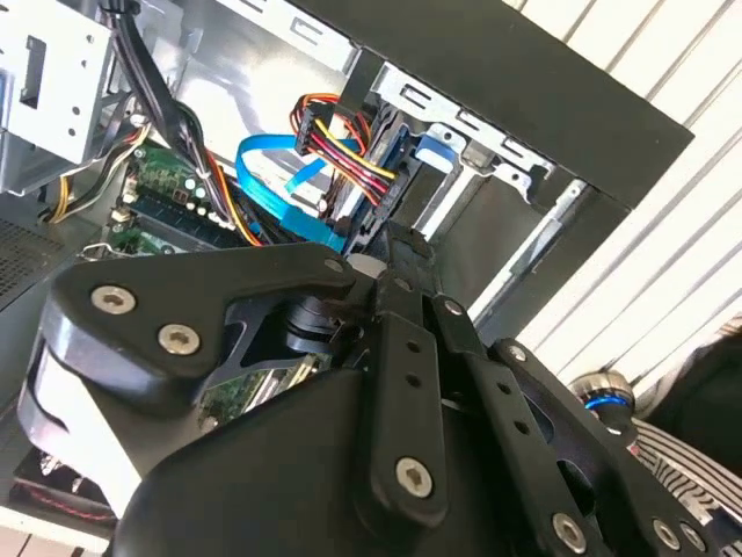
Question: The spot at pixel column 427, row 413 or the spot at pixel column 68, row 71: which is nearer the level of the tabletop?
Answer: The spot at pixel column 68, row 71

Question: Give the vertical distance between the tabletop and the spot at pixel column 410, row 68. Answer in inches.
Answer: About 6.9 in

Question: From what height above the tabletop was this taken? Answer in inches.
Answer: About 14.2 in

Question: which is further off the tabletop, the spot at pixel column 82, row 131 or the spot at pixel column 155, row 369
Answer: The spot at pixel column 155, row 369

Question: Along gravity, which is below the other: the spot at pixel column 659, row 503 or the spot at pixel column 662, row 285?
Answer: The spot at pixel column 662, row 285

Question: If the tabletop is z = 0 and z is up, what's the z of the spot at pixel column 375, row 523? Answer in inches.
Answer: About 12.7 in

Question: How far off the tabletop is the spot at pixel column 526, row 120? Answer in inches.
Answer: About 6.9 in

